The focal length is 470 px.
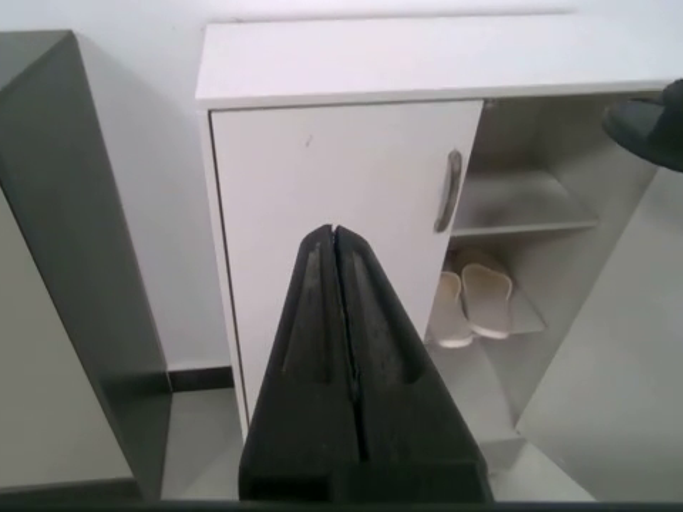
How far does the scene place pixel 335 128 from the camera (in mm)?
370

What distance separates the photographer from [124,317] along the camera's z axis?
0.606m

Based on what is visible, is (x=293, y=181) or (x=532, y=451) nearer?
(x=293, y=181)

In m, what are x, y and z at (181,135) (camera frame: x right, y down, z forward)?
(-0.206, -0.155, 0.581)

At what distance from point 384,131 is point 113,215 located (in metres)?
0.391

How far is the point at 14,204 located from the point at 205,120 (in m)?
0.175

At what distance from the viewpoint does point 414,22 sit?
1.755ft

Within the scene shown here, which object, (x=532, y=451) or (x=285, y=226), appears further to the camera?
(x=532, y=451)

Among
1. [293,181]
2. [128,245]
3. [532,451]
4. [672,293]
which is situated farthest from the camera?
[532,451]

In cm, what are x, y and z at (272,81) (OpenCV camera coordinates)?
(-5.5, -13.9, 36.7)

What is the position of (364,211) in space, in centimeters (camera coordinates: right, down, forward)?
(2.0, -4.0, 42.2)

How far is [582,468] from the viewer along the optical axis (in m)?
0.651

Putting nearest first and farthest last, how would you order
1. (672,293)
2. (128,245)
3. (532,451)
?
(672,293) < (128,245) < (532,451)

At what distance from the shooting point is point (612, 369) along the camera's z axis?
56.8 centimetres

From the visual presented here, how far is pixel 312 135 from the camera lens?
370 mm

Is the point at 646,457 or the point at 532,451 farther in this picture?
the point at 532,451

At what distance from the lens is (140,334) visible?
67.8cm

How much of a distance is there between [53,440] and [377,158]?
522 millimetres

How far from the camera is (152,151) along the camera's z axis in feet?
1.917

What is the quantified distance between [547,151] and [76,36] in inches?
23.16

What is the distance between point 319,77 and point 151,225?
0.383 metres

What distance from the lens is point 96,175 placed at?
53.0cm

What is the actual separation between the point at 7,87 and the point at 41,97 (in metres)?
0.057
